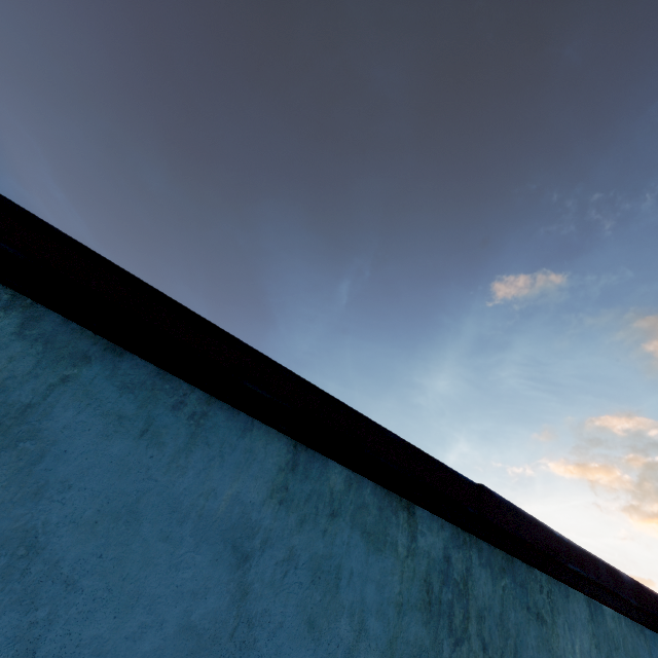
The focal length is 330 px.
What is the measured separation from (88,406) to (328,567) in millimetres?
1178

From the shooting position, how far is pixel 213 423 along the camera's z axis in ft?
4.60

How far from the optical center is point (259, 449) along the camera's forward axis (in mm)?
1467

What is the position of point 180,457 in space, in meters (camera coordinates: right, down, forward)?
(-0.58, 0.50, 1.29)

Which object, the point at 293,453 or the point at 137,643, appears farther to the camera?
the point at 293,453

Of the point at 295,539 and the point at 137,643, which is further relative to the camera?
the point at 295,539

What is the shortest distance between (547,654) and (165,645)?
86.1 inches

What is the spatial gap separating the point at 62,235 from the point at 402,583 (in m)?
2.14

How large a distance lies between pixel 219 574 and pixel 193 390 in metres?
0.70

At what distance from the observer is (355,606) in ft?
4.71

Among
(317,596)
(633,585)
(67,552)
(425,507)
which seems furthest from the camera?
(633,585)

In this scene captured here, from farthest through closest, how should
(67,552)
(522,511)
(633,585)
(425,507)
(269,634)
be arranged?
(633,585)
(522,511)
(425,507)
(269,634)
(67,552)

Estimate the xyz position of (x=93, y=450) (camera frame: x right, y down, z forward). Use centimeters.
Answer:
(-83, 43, 115)

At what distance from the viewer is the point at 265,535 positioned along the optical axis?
1350mm

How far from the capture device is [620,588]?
2432mm

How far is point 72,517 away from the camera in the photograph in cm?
106

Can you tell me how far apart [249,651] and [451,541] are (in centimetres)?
119

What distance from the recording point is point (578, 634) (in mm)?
2127

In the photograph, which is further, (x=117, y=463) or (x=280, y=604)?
(x=280, y=604)

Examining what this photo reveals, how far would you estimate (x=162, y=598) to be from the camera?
43.5 inches

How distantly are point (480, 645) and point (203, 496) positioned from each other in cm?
167

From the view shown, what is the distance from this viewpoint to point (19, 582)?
950 millimetres

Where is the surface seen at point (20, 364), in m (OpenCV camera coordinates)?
(-1.06, 0.12, 1.13)
